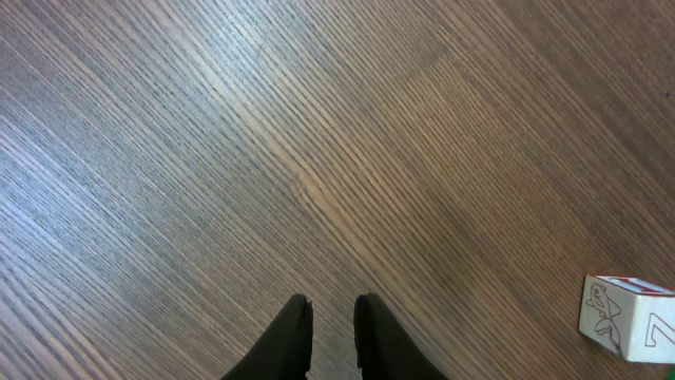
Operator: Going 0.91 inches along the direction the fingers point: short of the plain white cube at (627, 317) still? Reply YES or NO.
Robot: YES
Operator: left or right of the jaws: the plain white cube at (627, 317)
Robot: It's right for the plain white cube at (627, 317).
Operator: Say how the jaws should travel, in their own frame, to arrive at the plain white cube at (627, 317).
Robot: Move 5.1 inches to the right, 1.8 inches down and 1.6 inches forward.
